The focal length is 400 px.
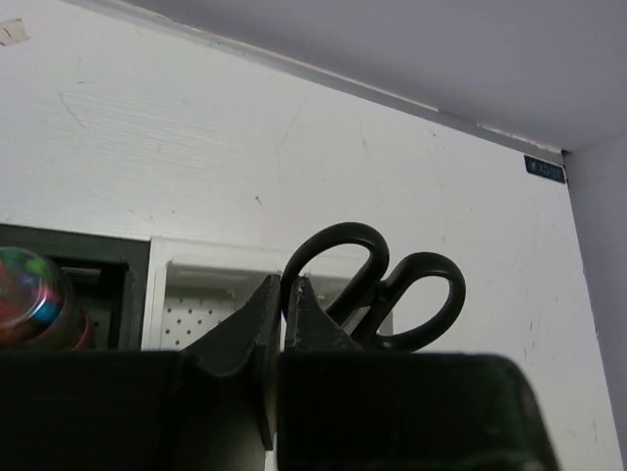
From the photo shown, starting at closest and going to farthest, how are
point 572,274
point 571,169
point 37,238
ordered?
point 37,238, point 572,274, point 571,169

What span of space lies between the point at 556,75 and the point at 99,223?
23.45 inches

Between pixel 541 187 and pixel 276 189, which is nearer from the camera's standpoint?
pixel 276 189

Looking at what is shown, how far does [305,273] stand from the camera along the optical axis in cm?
27.7

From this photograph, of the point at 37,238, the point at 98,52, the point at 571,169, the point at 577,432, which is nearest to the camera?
the point at 37,238

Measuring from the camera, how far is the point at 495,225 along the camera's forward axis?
60.3 cm

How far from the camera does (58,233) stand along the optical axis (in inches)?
8.28

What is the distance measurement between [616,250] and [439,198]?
38.6cm

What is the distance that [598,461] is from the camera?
583mm

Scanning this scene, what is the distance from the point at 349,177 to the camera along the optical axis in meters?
0.488

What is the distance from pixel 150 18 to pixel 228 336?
445 mm

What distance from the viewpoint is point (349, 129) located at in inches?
20.07

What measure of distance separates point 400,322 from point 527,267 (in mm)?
273

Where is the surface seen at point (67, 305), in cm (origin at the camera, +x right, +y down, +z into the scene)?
(-12.9, 3.7, 20.5)

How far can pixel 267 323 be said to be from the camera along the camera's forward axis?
0.097 meters

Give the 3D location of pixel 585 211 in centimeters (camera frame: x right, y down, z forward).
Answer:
(50.6, -4.4, 75.1)

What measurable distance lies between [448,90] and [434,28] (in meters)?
0.128

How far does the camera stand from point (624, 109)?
25.22 inches

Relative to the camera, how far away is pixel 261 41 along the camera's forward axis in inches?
18.73

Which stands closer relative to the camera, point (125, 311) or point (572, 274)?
point (125, 311)

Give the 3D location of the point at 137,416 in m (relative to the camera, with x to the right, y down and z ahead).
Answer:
(-0.014, 0.014, 0.030)

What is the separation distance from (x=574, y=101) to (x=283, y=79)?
0.451m

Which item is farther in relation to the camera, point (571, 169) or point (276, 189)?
point (571, 169)
